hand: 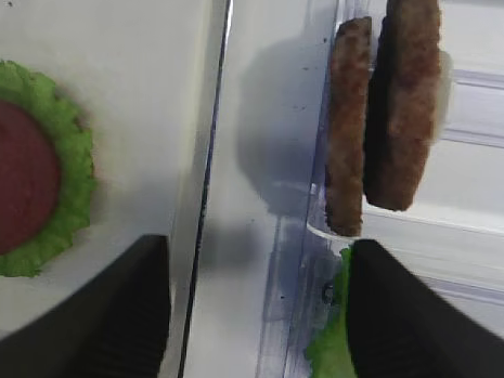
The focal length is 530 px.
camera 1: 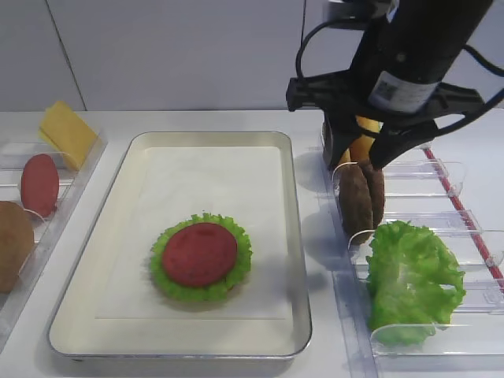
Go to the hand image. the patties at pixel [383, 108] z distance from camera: 18 centimeters
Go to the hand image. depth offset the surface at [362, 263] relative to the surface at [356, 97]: -7 centimeters
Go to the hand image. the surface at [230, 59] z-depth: 27 centimeters
